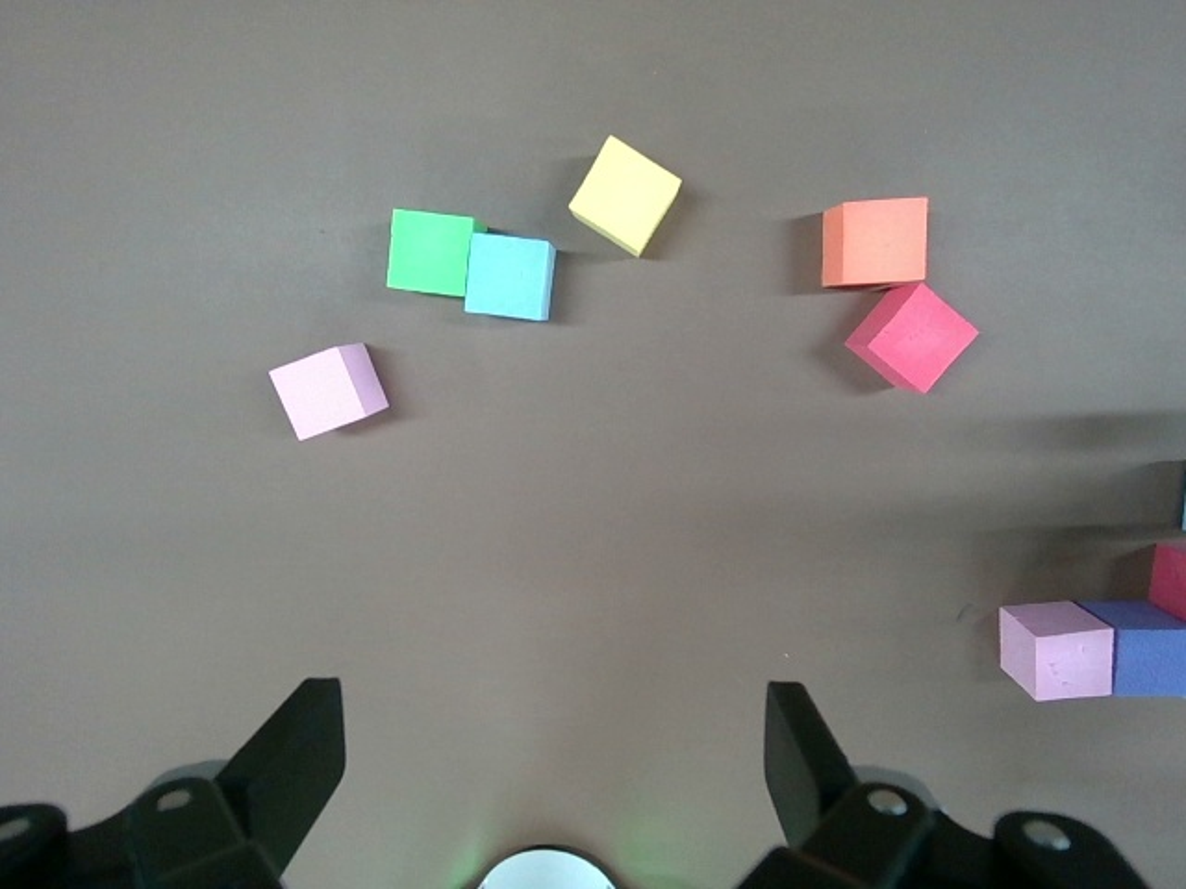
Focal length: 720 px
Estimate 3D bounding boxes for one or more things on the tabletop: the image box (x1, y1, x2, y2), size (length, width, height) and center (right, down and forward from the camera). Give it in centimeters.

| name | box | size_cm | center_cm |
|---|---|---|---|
| pink cube | [271, 343, 389, 441] | [6.9, 6.0, 6.1] | [-21.2, -4.7, 60.0] |

